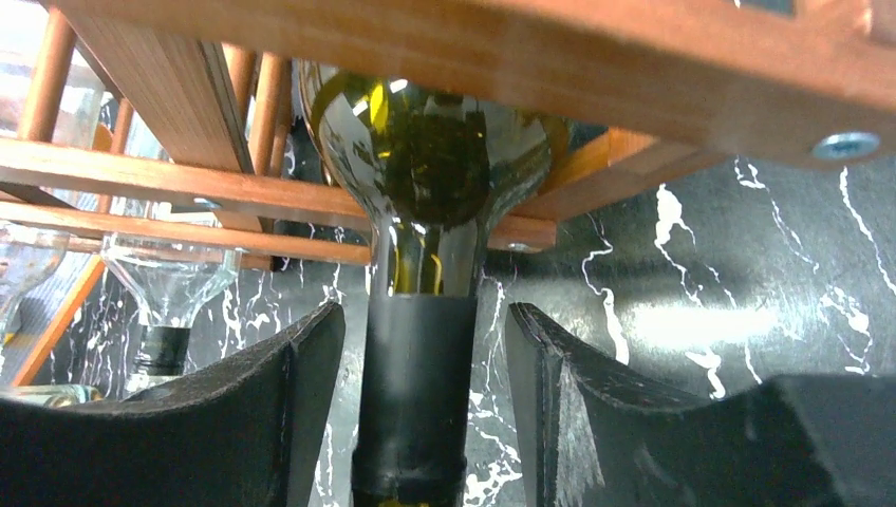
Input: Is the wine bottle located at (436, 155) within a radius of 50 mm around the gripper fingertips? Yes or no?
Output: no
